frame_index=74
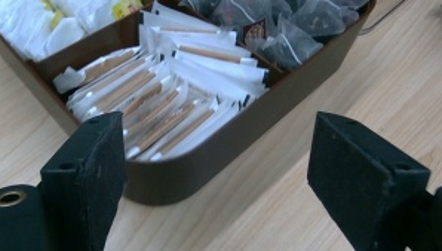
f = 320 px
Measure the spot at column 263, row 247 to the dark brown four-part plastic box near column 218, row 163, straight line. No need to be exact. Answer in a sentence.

It comes to 6 cm.

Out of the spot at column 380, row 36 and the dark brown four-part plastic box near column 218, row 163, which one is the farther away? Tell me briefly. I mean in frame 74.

Looks like the spot at column 380, row 36.

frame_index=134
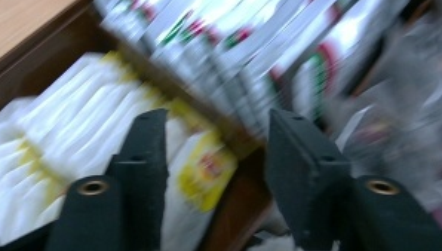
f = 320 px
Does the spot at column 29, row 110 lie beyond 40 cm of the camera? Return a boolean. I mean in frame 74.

False

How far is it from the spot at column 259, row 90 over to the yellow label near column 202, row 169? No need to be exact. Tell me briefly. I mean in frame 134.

About 5 cm.

